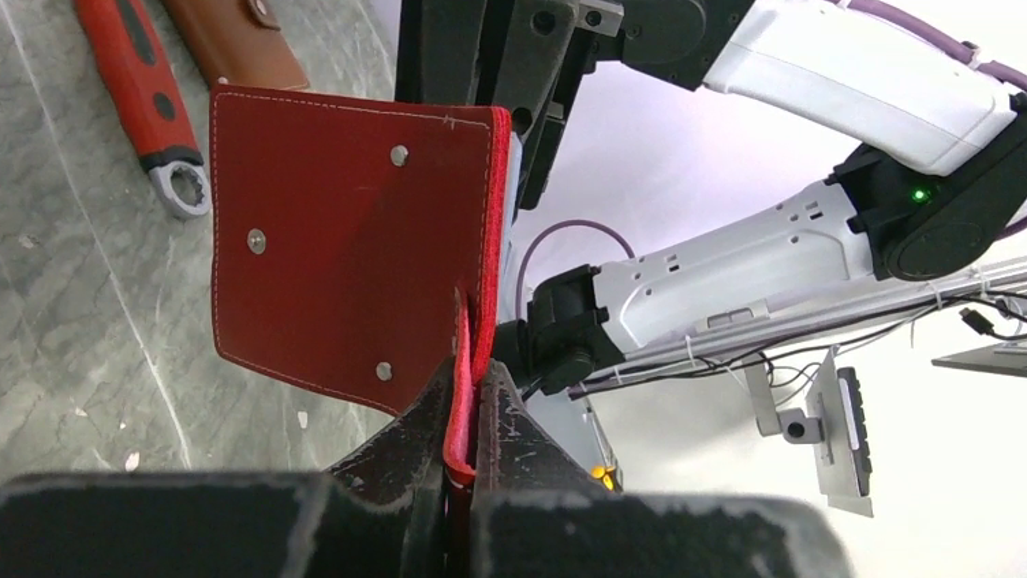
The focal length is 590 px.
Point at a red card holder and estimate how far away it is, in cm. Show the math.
Position in the image: (361, 183)
Opposite edges: (338, 396), (362, 100)
Apparent size = √((362 − 338)² + (396 − 100)²) = 297 px
Actual size ≈ 7.9 cm
Distance from the camera = focal length × actual size ÷ apparent size = 590 × 7.9 ÷ 297 = 15.7 cm
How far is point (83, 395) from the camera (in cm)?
22.8
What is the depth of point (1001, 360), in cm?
69.1
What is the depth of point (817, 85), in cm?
31.3
